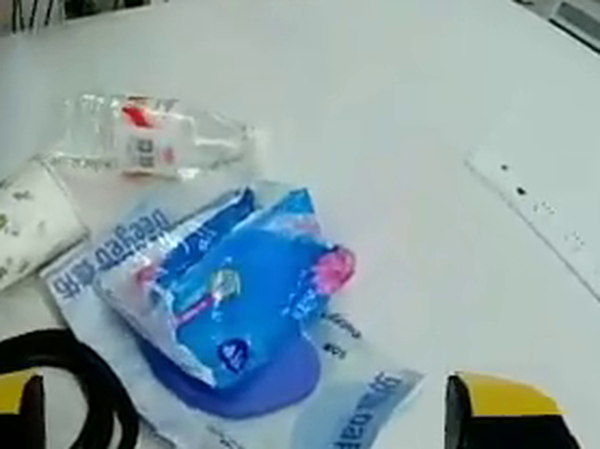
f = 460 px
Would the bottle be too wide for fingers opened to 110 mm? Write 1 for yes and 0 for no.
0
The power strip doesn't move. Which way, right or left, does the white paper cup need to travel in the image to reach it?
right
To be placed on the bottle, does the white paper cup have to go down or up in the frame?
up
Tell me whether the white paper cup has to head closer to the camera or farther from the camera to reach the power strip.
farther
Is the bottle positioned on the right or on the left of the white paper cup, as seen in the image?
right
